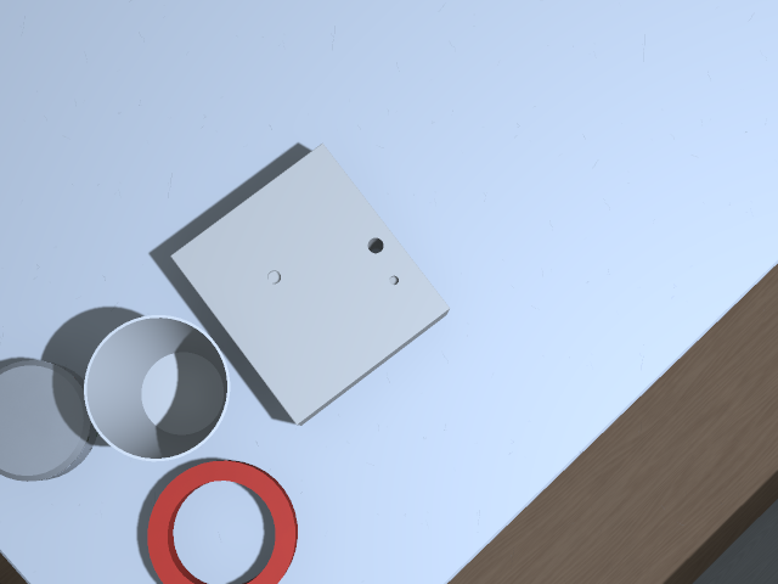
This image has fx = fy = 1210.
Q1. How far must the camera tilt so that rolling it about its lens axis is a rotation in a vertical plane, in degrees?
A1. 83

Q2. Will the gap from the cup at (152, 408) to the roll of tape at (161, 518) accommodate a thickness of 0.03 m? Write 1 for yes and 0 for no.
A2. 0

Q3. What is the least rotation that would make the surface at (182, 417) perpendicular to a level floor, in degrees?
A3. 90

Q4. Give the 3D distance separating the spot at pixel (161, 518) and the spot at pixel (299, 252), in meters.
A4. 0.21

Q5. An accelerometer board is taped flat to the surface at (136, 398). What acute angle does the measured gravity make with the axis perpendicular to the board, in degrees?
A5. 79

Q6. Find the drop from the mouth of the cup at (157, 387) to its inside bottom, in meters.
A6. 0.10

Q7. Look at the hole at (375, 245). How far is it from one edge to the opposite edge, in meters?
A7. 0.01

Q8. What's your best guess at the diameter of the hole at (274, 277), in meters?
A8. 0.01

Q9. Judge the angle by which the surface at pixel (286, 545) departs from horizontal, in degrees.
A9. 1

